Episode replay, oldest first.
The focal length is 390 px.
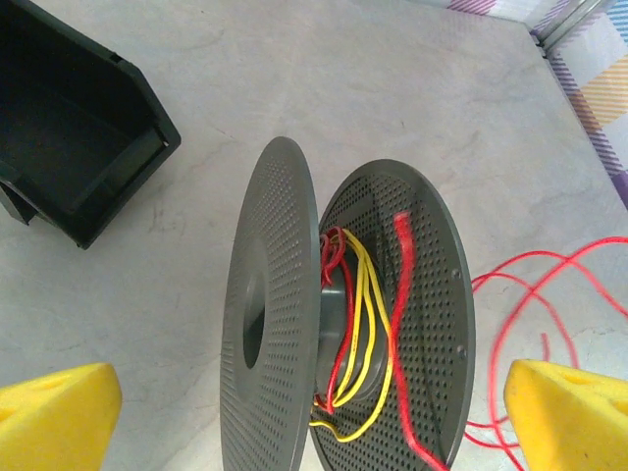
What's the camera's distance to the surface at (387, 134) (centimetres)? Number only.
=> 45.8
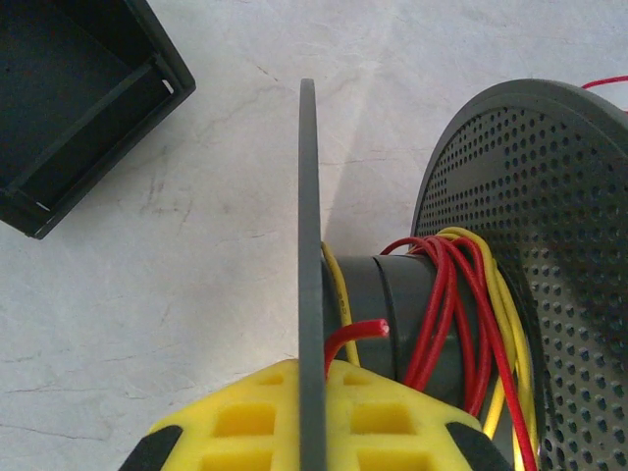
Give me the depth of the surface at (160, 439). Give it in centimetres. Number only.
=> 6.1
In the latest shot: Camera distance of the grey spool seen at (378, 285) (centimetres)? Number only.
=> 12.6
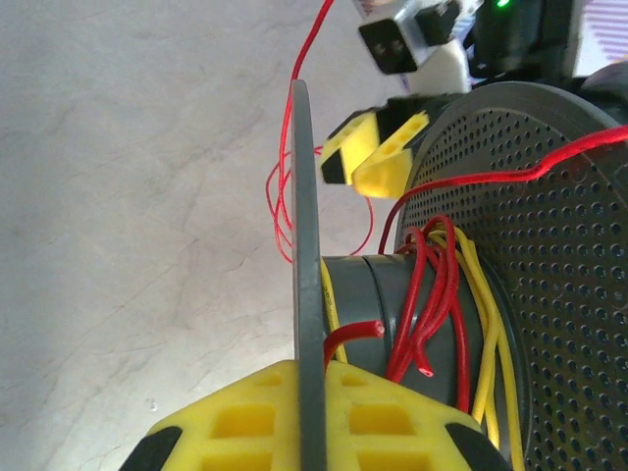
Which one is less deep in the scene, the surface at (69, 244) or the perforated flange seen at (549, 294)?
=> perforated flange seen at (549, 294)
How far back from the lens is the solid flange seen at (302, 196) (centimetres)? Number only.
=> 6.5
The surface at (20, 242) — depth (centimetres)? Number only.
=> 31.8
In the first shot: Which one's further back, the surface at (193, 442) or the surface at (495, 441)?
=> surface at (495, 441)
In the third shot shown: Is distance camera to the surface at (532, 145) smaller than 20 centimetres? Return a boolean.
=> true
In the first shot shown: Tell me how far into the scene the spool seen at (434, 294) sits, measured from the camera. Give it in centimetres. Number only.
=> 17.8
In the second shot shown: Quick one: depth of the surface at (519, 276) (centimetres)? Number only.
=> 11.2
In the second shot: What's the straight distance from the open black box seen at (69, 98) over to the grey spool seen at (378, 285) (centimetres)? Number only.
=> 21.9
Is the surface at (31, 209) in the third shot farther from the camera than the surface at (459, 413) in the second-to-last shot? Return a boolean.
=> true
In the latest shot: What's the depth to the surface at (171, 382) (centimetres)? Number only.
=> 34.9
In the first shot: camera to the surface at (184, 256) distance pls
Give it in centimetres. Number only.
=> 31.7
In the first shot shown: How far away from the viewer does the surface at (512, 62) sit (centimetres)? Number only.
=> 63.1
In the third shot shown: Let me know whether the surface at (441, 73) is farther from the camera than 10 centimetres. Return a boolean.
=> true
